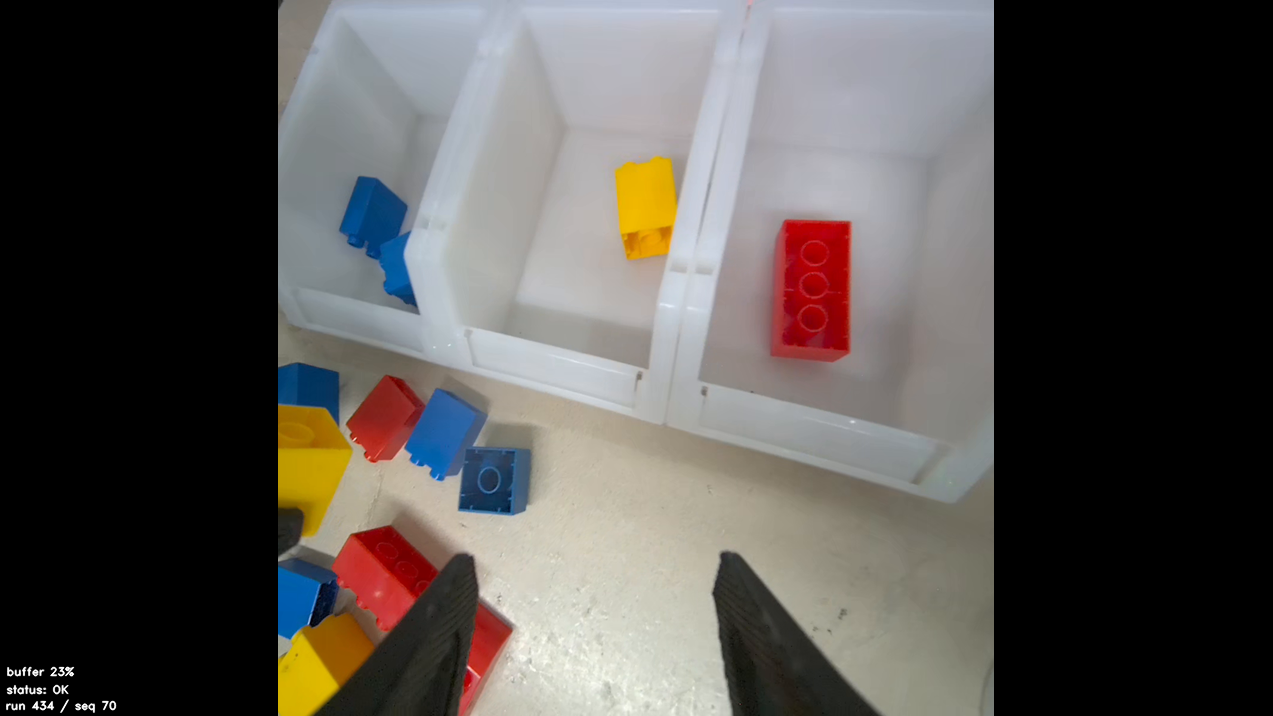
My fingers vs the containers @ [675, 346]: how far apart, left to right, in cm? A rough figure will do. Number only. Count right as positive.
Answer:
3
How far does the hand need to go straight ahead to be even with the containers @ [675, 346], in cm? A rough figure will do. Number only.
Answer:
9
